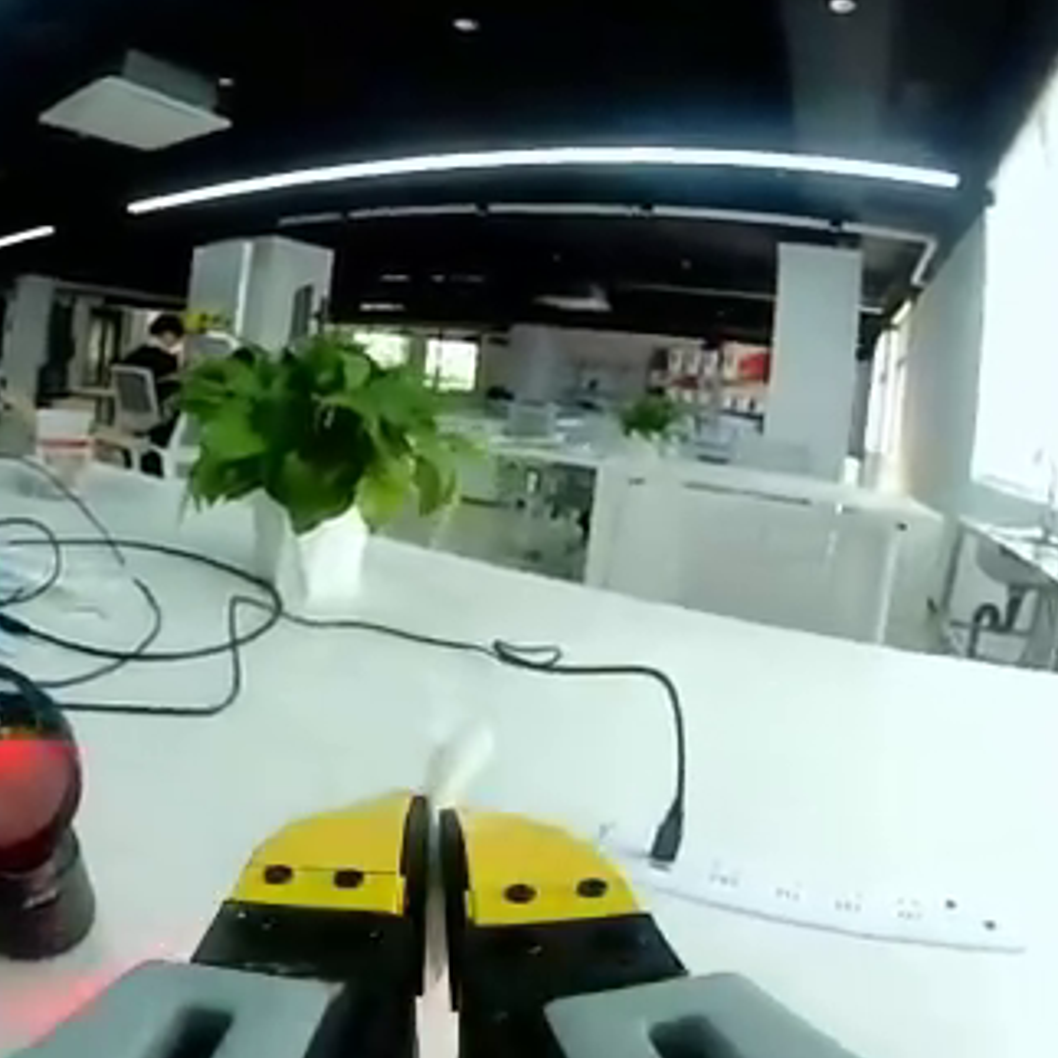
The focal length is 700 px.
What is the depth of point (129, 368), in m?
3.869
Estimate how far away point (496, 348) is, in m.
4.954
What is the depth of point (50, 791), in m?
0.240
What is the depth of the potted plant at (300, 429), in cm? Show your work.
Physical size ≈ 26.1 cm
Opposite edges: (232, 353), (386, 524)
Apparent size = √((386 − 232)² + (524 − 353)²) = 230 px
Distance = focal length × physical size ÷ apparent size = 700 × 26.1 ÷ 230 = 79.4 cm
